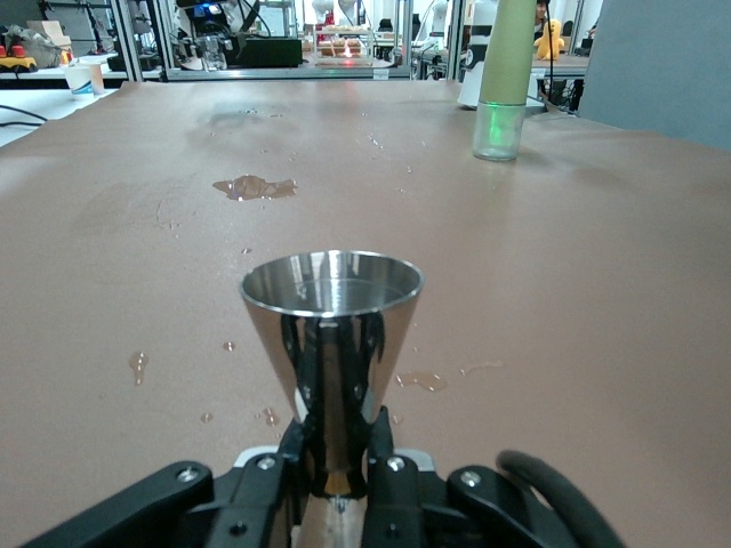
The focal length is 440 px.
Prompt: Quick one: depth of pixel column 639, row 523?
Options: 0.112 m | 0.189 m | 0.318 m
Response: 0.189 m

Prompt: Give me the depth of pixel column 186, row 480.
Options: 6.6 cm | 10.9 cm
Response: 10.9 cm

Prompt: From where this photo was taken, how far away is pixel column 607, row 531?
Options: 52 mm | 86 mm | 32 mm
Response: 86 mm

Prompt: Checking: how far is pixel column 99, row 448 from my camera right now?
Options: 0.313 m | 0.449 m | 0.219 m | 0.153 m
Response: 0.219 m

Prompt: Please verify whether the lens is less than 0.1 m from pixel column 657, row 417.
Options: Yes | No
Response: No

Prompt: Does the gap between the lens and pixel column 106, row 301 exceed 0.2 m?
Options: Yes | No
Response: Yes

